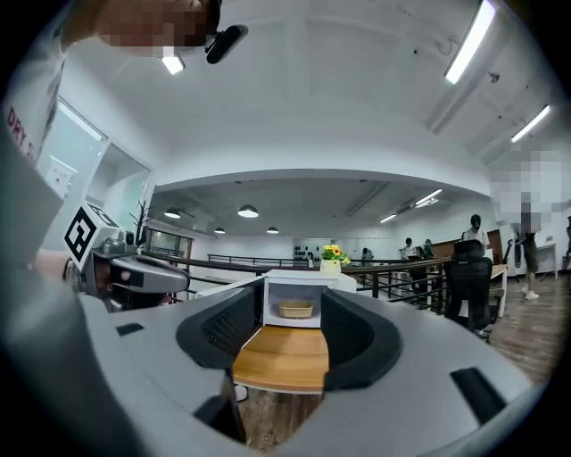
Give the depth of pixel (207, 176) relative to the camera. Around 1.73 m.
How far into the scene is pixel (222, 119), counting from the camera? Roughly 1.80 m from the viewpoint.
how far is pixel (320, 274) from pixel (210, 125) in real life Somewhere around 2.72 m.
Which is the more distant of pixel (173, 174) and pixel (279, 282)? Pixel (173, 174) is further.
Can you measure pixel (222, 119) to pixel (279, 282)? That's roughly 2.59 m.
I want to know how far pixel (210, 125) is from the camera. 1.83 m.
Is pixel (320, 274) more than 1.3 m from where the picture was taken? no
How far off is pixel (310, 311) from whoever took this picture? About 0.57 m from the camera.
